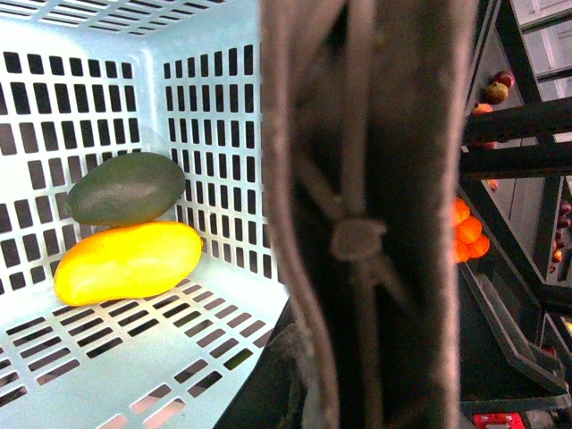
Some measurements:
(1) Where in the image do you see the dark green avocado, and how far from the camera (in millimetres)?
Solution: (126,188), 284 mm
(2) Locate the yellow mango and estimate the distance from the camera (millimetres).
Solution: (130,261), 288 mm
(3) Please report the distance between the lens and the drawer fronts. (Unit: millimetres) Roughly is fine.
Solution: This photo doesn't show any drawer fronts.
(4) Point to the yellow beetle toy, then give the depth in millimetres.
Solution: I can't find the yellow beetle toy in this picture.
